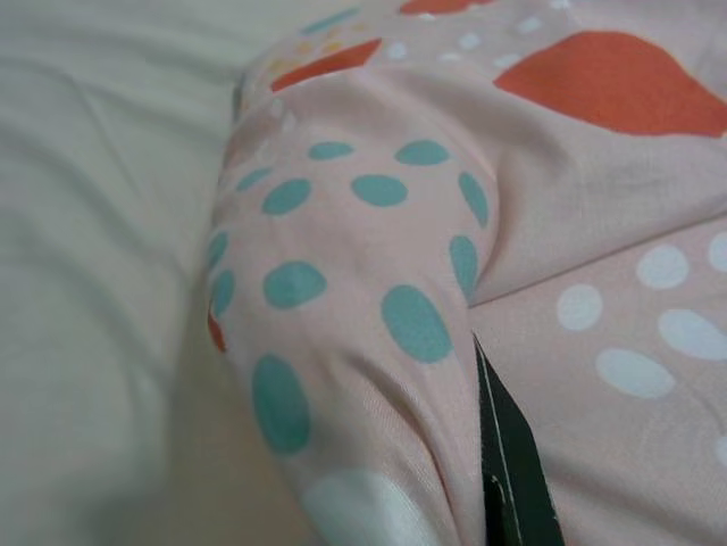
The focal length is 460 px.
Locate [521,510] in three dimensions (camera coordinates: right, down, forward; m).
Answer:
(0.021, 0.033, 0.063)

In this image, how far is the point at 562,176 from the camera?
122 mm

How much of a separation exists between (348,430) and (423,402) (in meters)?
0.012

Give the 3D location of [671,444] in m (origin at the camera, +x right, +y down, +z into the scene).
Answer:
(0.058, 0.033, 0.088)

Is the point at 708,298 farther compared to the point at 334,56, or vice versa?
the point at 334,56

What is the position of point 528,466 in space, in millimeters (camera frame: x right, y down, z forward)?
(24, 29, 68)

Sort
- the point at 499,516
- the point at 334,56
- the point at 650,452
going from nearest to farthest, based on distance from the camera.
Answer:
the point at 499,516 < the point at 650,452 < the point at 334,56

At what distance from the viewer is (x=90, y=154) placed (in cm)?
36.0

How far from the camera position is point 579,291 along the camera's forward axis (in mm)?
110

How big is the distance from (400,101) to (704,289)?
0.091 meters

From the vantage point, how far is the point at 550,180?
4.81 inches

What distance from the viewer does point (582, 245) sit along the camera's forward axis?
112 millimetres

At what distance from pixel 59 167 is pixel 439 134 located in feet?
1.156

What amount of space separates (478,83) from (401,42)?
0.054 metres

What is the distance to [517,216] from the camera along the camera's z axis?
0.120 meters

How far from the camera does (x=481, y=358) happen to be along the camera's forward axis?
84 mm

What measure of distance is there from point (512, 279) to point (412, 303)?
0.057 m

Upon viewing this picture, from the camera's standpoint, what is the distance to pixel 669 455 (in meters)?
0.087

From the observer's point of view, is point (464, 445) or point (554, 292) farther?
point (554, 292)

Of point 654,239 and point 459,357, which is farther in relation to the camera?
point 654,239

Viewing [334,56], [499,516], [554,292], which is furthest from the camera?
[334,56]

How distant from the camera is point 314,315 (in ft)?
0.219

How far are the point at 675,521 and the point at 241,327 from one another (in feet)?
0.274
